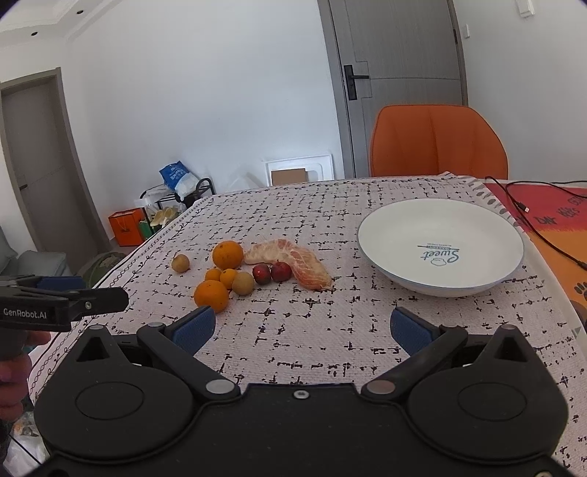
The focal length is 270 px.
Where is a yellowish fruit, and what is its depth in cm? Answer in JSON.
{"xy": [243, 284], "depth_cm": 30.6}
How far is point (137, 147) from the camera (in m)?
1.946
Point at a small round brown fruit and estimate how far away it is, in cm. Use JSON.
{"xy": [180, 264], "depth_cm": 37.0}
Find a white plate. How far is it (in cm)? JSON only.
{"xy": [439, 247], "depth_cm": 32.1}
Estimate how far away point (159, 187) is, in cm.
195.5
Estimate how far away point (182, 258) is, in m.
0.372
